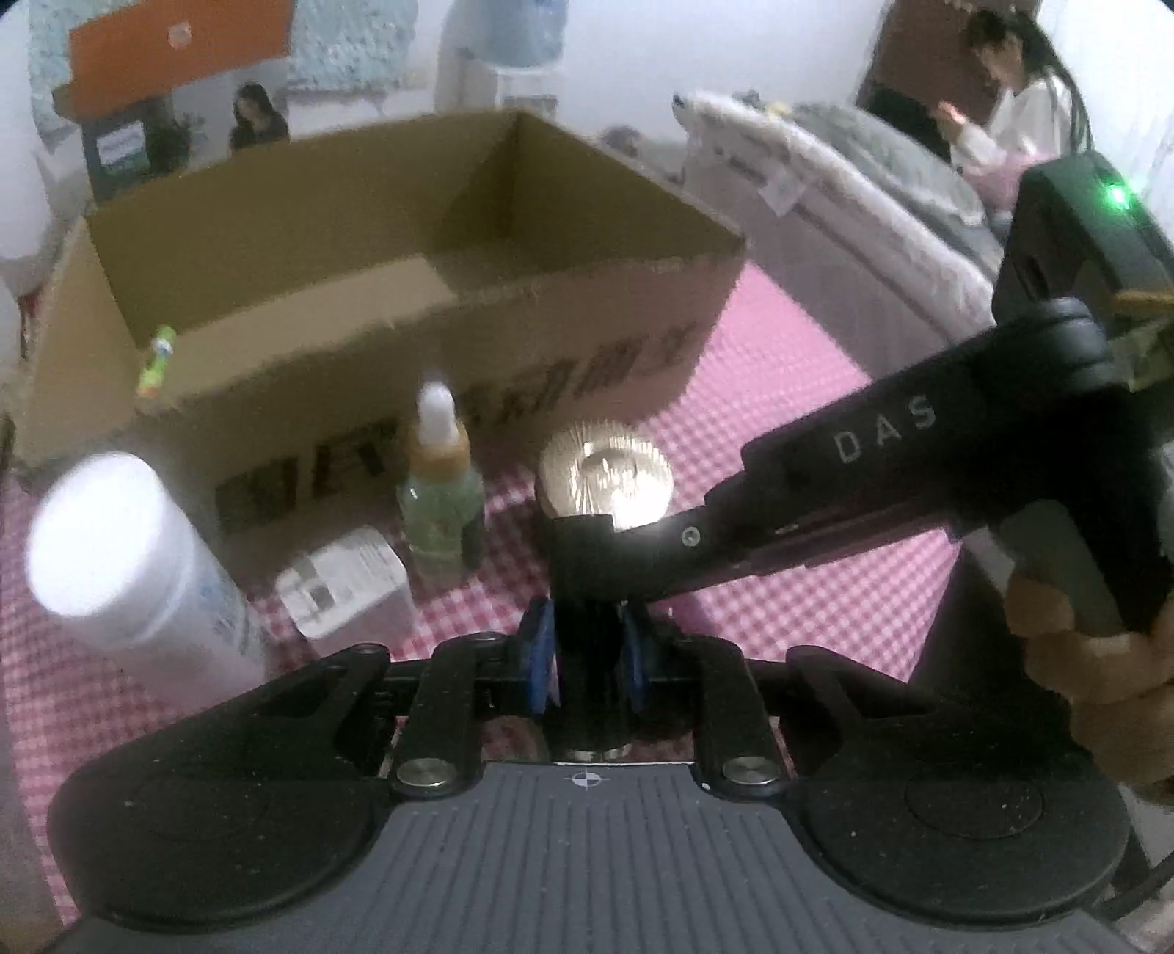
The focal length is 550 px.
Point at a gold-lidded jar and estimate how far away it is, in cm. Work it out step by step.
Location: (606, 478)
Edges: (538, 461), (673, 486)
Span in the image = sqrt((673 - 538)^2 + (486 - 461)^2) = 137 px
Physical span: about 5.6 cm
Distance from the camera = focal length * physical span / span in the image = 550 * 5.6 / 137 = 22.5 cm
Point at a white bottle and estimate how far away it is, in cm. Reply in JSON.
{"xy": [125, 566], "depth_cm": 9.7}
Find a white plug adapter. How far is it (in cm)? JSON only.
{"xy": [345, 588], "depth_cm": 16.7}
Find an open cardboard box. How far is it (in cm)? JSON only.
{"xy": [309, 243], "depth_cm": 30.0}
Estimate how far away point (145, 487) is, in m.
0.110
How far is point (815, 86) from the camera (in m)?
2.052
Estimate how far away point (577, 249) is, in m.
0.334
